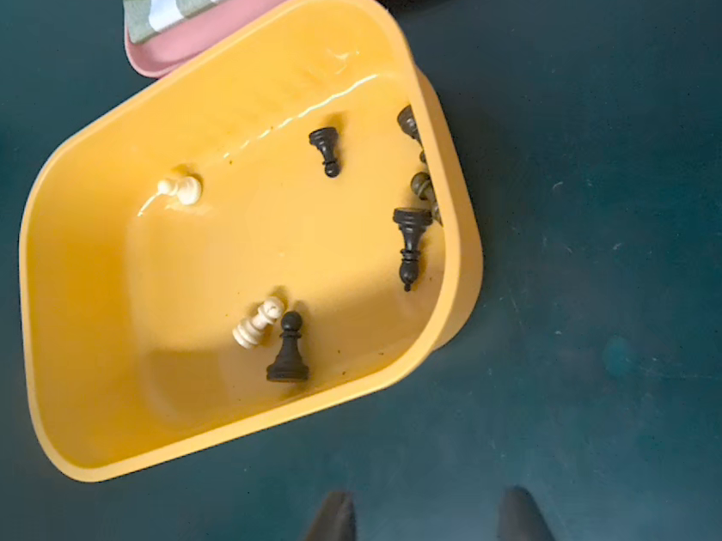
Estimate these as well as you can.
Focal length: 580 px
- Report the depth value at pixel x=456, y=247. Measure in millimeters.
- 212 millimeters
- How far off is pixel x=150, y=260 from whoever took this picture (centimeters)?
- 37.5 centimeters
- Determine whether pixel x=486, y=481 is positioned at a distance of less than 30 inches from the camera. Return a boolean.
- true
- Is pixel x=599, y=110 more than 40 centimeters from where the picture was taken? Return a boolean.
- false
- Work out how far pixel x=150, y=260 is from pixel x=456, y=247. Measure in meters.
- 0.232 meters
